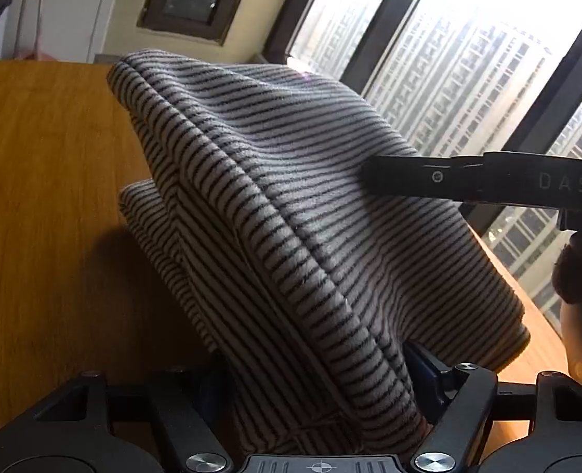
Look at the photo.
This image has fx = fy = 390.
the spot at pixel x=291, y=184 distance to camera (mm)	123
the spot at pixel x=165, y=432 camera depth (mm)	69
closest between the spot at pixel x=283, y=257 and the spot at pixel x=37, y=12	spot at pixel x=283, y=257
